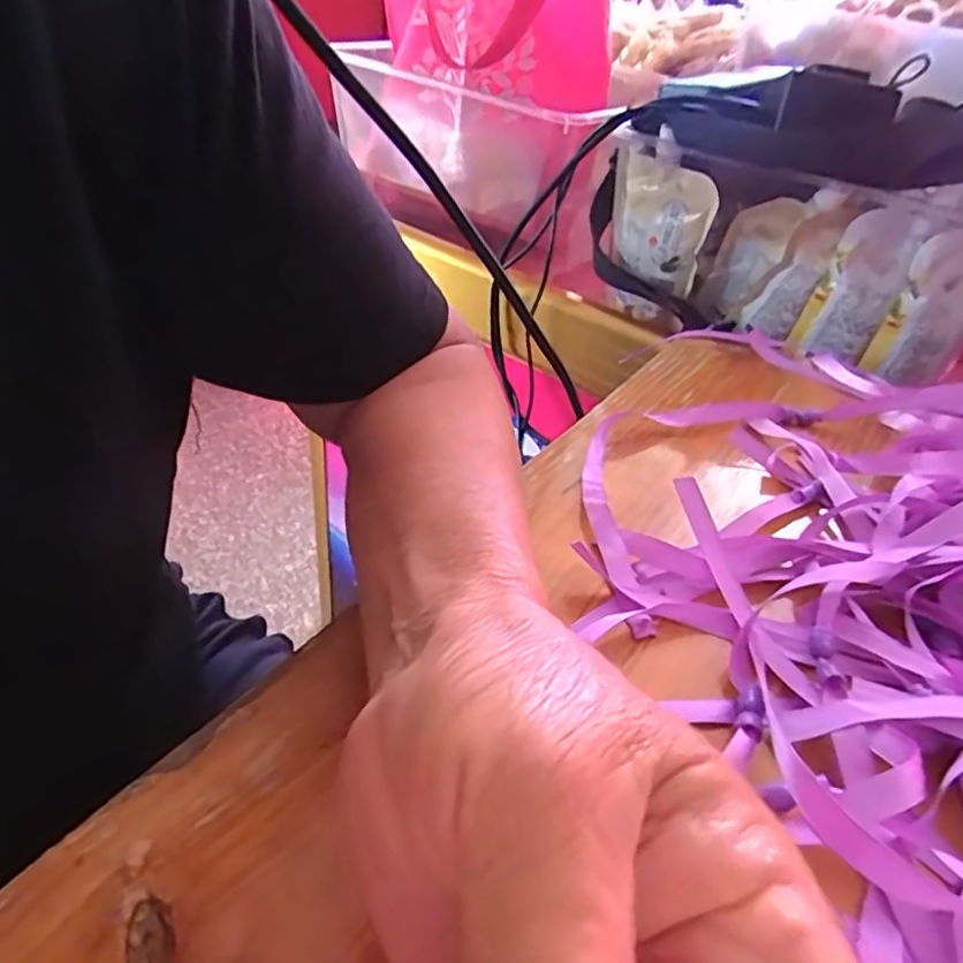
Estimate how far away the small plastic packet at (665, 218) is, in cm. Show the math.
Endpoints: (674, 160), (636, 276)
Real size ~ 9.5 cm
Apparent size = sqrt((674 - 636)**2 + (276 - 160)**2) = 122 px
Focal length ~ 680 px
Depth = focal length * real size / apparent size = 680 * 9.5 / 122 = 53.0 cm
